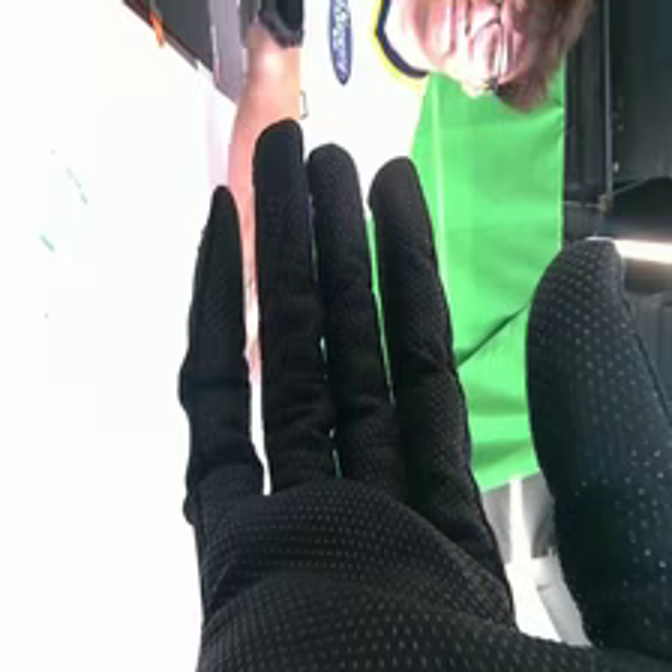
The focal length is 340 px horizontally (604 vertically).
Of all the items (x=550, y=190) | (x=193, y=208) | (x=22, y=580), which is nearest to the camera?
(x=22, y=580)

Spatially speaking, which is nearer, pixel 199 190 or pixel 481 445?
pixel 199 190

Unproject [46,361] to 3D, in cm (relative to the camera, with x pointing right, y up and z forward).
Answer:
(-13.3, -0.7, 15.2)

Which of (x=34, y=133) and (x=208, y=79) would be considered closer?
(x=34, y=133)

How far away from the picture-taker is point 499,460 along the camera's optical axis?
1.491 meters

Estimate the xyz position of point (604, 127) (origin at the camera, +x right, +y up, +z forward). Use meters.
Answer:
(1.953, 0.856, 2.473)

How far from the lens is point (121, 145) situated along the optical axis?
21.2 cm

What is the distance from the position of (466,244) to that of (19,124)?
1442 mm

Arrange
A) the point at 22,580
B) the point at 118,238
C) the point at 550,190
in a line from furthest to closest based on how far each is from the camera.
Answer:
the point at 550,190 > the point at 118,238 > the point at 22,580

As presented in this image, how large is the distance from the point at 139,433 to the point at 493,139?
1471mm

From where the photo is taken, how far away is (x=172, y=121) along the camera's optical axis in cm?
27.8

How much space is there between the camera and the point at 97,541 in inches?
6.82

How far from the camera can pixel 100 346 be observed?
183 mm

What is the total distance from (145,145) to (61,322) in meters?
0.106

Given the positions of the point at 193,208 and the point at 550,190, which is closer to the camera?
the point at 193,208

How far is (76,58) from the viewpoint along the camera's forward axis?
18.0 cm

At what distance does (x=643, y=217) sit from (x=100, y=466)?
10.225ft

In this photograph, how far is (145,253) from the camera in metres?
0.229

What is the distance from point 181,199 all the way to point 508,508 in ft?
12.181

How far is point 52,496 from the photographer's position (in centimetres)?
15.2

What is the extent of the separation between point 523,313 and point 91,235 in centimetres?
156.3

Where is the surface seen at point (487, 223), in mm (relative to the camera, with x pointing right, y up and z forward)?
(616, 259, 1407)

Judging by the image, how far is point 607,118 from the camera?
246.5 cm
